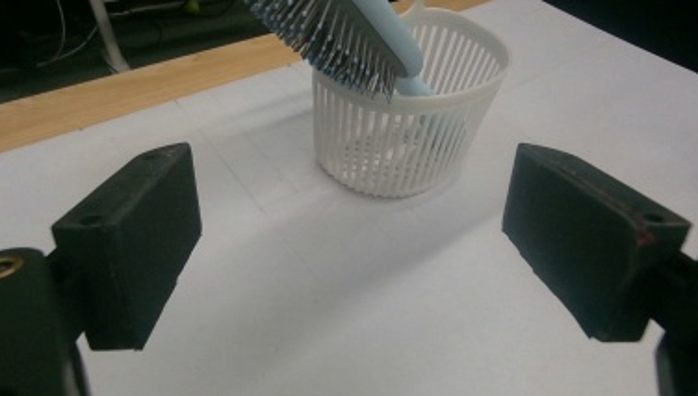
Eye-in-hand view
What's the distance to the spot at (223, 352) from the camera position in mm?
214
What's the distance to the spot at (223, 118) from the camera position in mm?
344
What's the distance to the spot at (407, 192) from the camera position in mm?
297
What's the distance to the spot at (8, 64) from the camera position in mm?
1332
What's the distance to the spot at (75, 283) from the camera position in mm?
65
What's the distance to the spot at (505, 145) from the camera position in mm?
362
